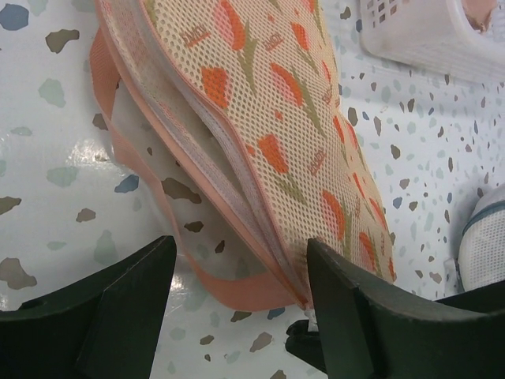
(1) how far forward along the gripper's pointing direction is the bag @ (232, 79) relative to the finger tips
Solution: 2.7 inches
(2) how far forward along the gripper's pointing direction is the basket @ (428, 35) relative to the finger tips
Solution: 7.1 inches
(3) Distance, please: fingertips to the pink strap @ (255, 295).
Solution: 2.4 inches
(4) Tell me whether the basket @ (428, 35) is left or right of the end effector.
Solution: Right
